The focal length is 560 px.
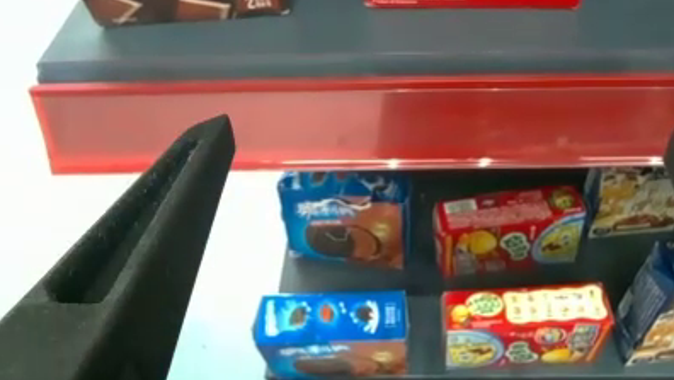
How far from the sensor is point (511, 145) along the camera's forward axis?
23.4 cm

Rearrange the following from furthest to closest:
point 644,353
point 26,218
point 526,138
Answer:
point 26,218, point 644,353, point 526,138

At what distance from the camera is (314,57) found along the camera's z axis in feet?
0.774

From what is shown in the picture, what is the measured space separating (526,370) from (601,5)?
394 millimetres

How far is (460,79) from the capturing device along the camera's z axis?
0.733 feet

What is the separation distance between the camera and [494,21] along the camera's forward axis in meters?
0.237

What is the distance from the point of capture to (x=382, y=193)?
0.560 m

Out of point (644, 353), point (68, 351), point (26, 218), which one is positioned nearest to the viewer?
point (68, 351)

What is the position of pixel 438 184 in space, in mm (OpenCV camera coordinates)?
(113, -6, 607)

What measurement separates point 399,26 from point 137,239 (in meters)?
0.176

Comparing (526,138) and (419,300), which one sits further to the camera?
(419,300)

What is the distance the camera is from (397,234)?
57.9cm

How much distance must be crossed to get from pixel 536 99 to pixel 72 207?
1.486 m

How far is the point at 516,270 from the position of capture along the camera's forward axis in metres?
0.590

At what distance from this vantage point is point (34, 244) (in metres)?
1.478

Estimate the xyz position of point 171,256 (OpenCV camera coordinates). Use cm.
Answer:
(-2.8, 1.1, 10.0)

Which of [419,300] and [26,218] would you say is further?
[26,218]

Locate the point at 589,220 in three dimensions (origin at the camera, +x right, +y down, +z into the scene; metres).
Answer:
(0.280, 0.034, 0.589)

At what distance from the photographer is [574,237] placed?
553 millimetres

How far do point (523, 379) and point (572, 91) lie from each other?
38.6 cm

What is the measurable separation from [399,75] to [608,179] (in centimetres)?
39.7

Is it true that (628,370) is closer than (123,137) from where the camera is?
No

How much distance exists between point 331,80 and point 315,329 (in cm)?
31.9
